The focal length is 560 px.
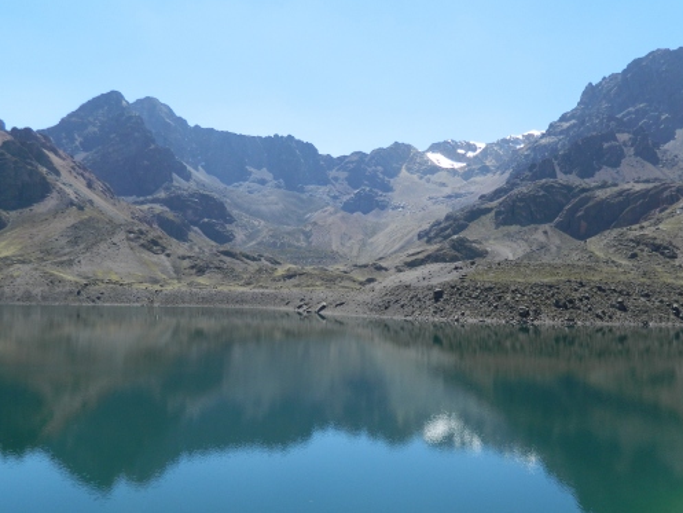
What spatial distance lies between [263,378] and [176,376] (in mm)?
10955

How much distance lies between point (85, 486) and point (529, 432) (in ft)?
113

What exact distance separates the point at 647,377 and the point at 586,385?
39.4 feet

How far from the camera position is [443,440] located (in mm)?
45527

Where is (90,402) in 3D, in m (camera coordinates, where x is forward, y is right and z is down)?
(54.15, -24.68, 14.39)

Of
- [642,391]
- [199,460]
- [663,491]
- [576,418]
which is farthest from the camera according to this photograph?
[642,391]

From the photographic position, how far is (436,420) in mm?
52213

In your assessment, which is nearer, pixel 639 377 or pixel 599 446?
pixel 599 446

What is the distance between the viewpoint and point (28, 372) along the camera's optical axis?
66906 millimetres

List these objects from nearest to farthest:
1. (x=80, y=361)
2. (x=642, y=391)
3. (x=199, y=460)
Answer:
1. (x=199, y=460)
2. (x=642, y=391)
3. (x=80, y=361)

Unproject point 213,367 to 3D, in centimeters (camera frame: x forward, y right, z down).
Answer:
(7857, -1814, 1594)

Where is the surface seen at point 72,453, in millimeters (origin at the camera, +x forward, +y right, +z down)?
(38731, -18964, 13903)

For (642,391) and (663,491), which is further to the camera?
(642,391)

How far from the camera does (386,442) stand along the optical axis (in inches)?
1793

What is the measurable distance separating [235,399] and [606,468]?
120ft

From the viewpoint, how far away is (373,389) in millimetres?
67778

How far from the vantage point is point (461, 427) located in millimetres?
49544

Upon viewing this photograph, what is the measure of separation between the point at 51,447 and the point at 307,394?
1177 inches

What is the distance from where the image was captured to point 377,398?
6328 centimetres

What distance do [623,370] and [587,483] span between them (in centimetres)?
4940

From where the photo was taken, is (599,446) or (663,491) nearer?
(663,491)

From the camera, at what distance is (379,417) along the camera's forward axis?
54.4 m

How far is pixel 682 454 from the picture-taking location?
40.3 meters
